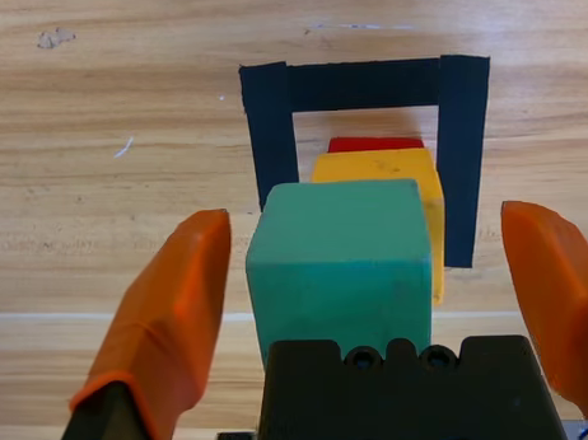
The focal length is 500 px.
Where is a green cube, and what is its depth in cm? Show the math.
Pixel: (339, 266)
Endpoints: (247, 280), (430, 256)
Apparent size = √((430 - 247)² + (280 - 256)²) = 185 px
Physical size ≈ 4.1 cm
Distance from the camera = focal length · physical size / apparent size = 500 · 4.1 / 185 = 11.1 cm
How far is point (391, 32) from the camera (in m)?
0.199
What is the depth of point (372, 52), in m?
0.203
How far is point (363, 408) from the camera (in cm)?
7.0
